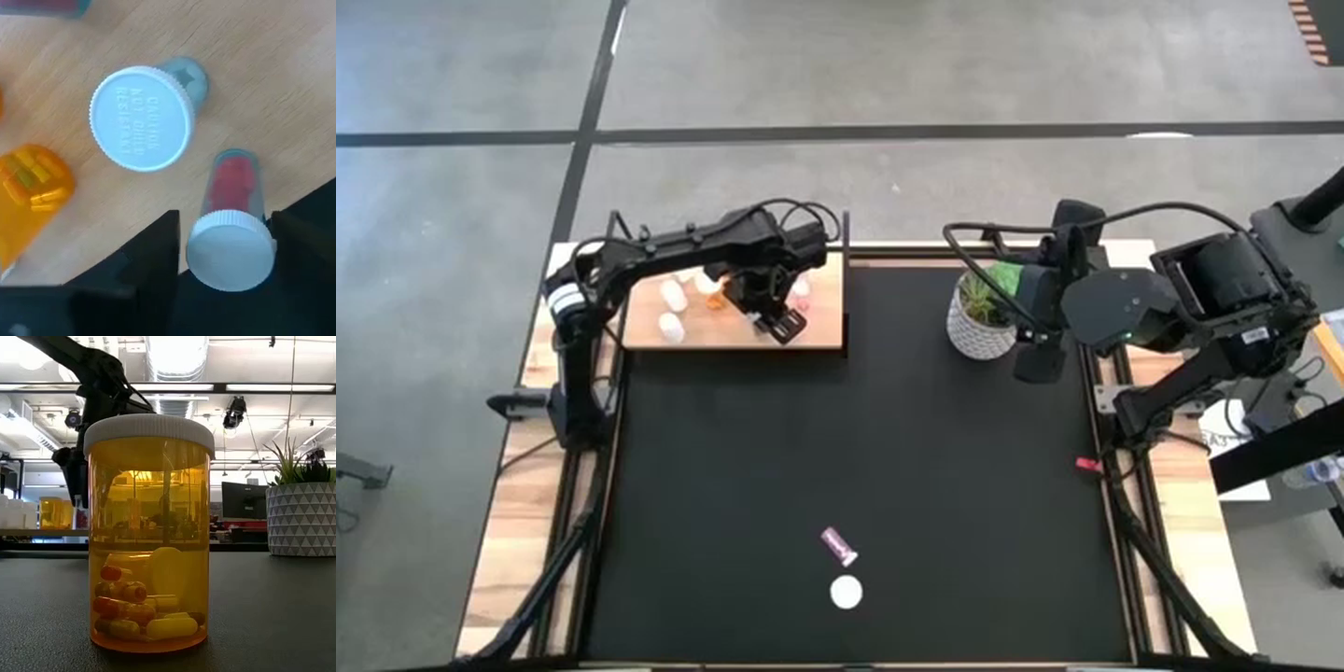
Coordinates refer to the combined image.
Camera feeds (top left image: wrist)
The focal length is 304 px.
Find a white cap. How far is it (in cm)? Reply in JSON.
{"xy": [142, 118], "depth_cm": 7.4}
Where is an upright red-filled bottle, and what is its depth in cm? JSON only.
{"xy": [231, 245], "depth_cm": 8.7}
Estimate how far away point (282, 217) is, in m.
0.097
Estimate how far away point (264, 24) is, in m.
0.116
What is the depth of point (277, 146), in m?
0.137
